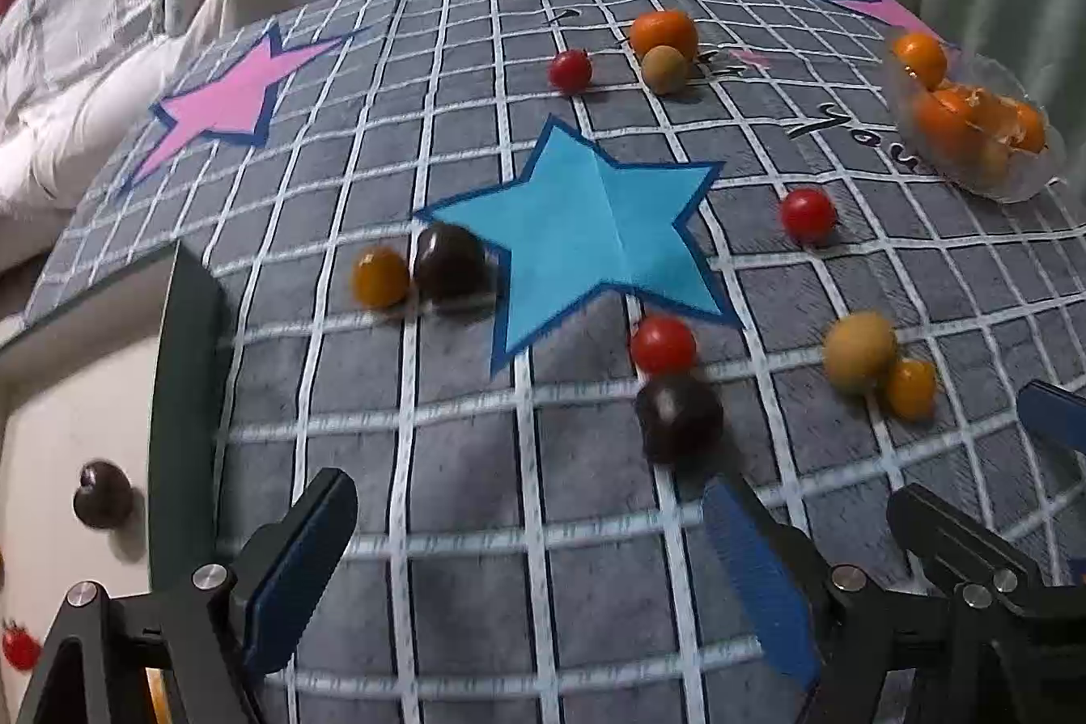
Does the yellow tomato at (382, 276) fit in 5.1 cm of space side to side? Yes
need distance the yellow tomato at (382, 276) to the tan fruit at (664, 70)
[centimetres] 17.4 cm
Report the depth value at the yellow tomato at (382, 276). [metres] 0.171 m
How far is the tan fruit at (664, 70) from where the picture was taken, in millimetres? 222 mm
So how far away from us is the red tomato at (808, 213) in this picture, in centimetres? 16.5 cm
